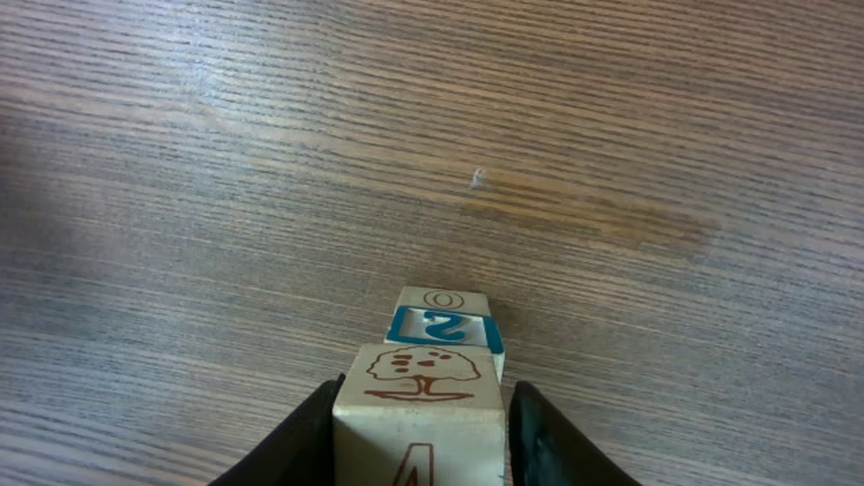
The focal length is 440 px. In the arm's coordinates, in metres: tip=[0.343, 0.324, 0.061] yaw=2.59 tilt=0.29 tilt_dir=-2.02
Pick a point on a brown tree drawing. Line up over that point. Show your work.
Brown tree drawing: at (427, 365)
Where the gripper would land: (427, 402)
Error right in the image ≈ 0.000 m
Error up in the image ≈ 0.008 m
Image right, in the arm's axes = (cos(yaw), sin(yaw)) = (cos(2.59), sin(2.59)) = (-0.852, 0.524)
Image up, in the arm's axes = (-sin(yaw), cos(yaw)) = (-0.524, -0.852)
Move = error right × image right + error up × image up = 0.000 × (-0.852, 0.524) + 0.008 × (-0.524, -0.852) = (-0.004, -0.007) m
Target = tip + move = (0.343, 0.324) + (-0.004, -0.007) = (0.339, 0.317) m
Length of the move = √((-0.004)² + (-0.007)²) = 0.008 m
Already lined up (within 0.02 m)? 0.008 < 0.02, so yes
